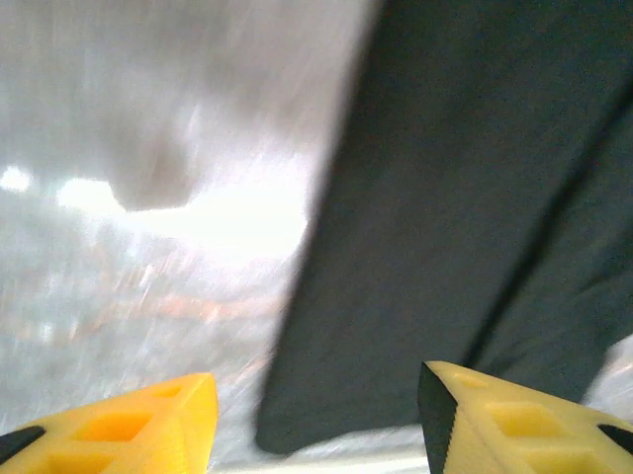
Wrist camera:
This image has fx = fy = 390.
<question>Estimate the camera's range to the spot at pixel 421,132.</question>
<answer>Approximately 13.5 centimeters.</answer>
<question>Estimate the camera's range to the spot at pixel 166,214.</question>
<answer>Approximately 12.5 centimeters.</answer>
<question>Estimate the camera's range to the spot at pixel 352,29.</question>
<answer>Approximately 11.1 centimeters.</answer>
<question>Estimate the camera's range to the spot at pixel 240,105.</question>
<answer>Approximately 11.4 centimeters.</answer>
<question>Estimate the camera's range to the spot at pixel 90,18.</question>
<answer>Approximately 9.2 centimeters.</answer>
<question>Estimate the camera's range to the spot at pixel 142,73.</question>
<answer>Approximately 10.2 centimeters.</answer>
